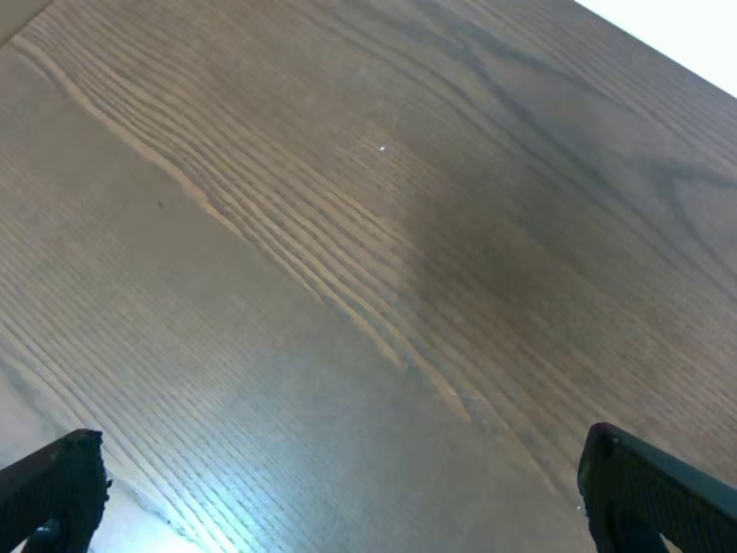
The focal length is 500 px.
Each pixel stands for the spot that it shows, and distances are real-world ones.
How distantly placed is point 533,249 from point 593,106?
0.463 ft

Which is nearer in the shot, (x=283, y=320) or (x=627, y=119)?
(x=283, y=320)

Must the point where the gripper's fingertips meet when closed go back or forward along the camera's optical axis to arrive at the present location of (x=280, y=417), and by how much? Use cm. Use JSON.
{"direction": "forward", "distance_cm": 25.9}

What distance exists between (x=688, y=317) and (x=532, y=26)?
0.275 metres

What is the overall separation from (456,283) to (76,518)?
0.329 metres

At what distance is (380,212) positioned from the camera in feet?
1.304

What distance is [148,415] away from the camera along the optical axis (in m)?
0.348

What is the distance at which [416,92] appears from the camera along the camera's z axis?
0.427 meters

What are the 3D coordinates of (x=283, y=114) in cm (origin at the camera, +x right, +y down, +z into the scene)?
(-7.2, -13.6, 41.5)

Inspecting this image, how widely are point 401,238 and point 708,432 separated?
0.259 meters

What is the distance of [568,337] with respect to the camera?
1.253 ft

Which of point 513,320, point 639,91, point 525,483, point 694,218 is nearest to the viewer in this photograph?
point 525,483

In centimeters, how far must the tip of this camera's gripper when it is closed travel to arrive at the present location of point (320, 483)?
27.4

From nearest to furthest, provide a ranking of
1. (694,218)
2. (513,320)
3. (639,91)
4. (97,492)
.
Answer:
1. (97,492)
2. (513,320)
3. (694,218)
4. (639,91)

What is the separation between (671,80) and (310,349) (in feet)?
1.252

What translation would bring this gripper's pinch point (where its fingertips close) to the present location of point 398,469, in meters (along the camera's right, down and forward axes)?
(0.028, 0.101, 0.256)

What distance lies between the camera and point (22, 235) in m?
0.374

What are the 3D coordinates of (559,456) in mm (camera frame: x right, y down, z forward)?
(134, 127, 360)

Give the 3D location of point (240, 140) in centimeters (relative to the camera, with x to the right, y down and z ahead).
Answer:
(-10.7, -11.2, 40.6)

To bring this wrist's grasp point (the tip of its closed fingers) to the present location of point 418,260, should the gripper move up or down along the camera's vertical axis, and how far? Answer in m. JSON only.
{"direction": "up", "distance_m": 0.046}

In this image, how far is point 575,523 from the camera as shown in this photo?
0.350 m

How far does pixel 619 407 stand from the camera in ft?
1.218

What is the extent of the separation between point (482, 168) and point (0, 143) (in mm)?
401

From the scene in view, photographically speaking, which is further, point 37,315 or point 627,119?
point 627,119

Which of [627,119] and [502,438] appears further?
[627,119]

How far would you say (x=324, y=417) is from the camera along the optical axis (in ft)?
1.168

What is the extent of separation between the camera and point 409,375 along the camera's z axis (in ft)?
1.204
